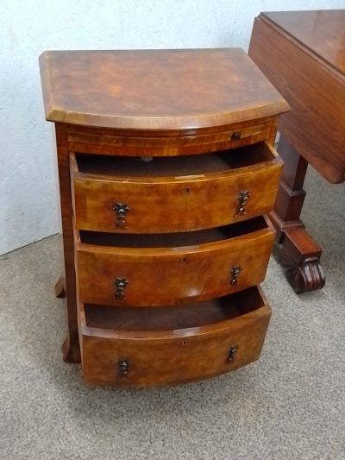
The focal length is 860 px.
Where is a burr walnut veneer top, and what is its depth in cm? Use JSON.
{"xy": [155, 88], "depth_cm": 187.5}
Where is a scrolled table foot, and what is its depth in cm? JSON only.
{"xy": [306, 275], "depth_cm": 248.3}
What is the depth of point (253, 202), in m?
1.907
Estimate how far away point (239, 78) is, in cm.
194.6
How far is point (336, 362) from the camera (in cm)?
231.8
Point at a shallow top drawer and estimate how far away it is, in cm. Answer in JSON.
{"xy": [172, 191], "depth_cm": 179.3}
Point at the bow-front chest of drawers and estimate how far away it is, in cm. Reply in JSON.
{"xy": [164, 209], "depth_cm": 181.7}
